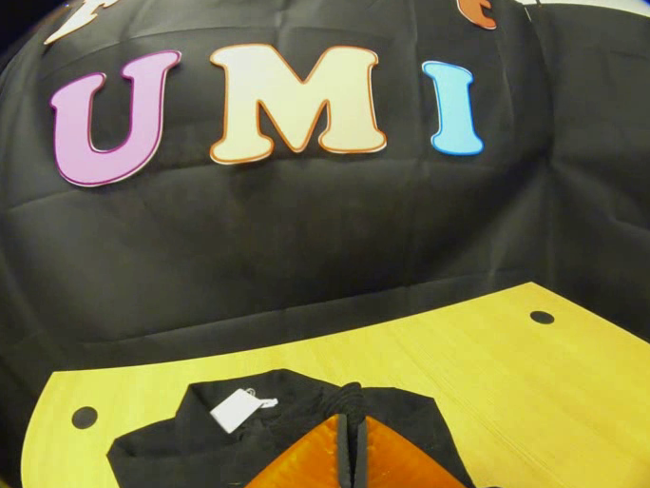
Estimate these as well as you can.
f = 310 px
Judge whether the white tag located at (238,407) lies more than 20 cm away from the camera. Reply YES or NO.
YES
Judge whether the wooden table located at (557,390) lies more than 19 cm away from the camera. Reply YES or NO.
YES
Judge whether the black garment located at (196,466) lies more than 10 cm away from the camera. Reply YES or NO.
YES
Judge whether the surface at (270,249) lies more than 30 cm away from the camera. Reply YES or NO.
YES
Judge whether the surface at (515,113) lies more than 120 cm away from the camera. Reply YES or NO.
NO
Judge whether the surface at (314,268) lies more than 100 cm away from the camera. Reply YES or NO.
NO
